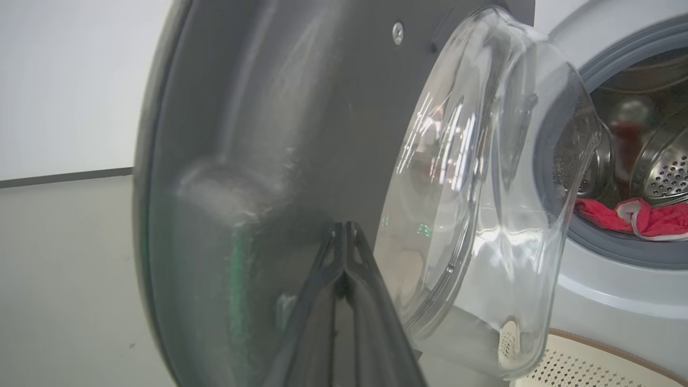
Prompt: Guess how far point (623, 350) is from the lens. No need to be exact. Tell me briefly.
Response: Estimated at 43 cm.

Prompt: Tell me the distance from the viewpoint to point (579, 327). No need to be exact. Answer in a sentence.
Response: It's about 47 cm away.

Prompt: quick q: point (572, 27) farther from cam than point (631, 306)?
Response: No

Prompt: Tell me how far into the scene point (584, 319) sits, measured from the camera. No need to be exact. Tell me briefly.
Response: 46 cm or so.

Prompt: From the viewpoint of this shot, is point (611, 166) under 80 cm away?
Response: Yes

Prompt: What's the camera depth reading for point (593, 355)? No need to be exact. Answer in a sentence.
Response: I'd estimate 46 cm.

